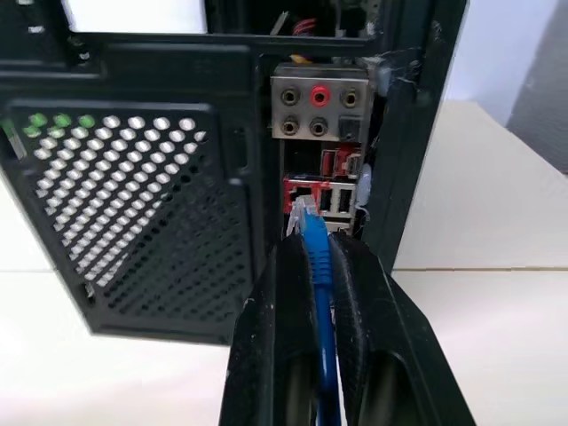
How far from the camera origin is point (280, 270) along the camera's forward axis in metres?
0.074

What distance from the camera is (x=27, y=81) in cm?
13.4

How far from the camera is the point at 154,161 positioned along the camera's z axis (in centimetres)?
15.3

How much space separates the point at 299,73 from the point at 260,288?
9.0 centimetres

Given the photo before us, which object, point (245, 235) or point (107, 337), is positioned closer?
point (245, 235)

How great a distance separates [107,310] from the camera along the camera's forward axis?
0.722 ft

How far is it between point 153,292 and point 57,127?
10.5cm

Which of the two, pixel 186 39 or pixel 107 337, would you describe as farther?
pixel 107 337

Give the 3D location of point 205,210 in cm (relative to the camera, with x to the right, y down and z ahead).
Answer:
(-3.6, -0.1, 16.7)

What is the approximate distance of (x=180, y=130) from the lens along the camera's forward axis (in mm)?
142

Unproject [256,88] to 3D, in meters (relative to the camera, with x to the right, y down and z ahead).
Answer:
(-0.009, -0.047, 0.131)

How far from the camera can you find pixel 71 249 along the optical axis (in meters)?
0.191

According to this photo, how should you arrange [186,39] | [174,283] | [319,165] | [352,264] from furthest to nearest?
[174,283] → [319,165] → [186,39] → [352,264]

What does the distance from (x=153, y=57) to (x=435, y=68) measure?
10.1 centimetres

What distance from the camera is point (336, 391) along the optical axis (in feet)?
0.219

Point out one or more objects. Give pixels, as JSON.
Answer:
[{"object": "port", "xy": [300, 191]}, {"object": "blue ethernet cable", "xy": [317, 267]}]

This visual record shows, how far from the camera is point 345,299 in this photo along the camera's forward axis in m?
0.070

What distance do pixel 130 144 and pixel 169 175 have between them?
21 mm
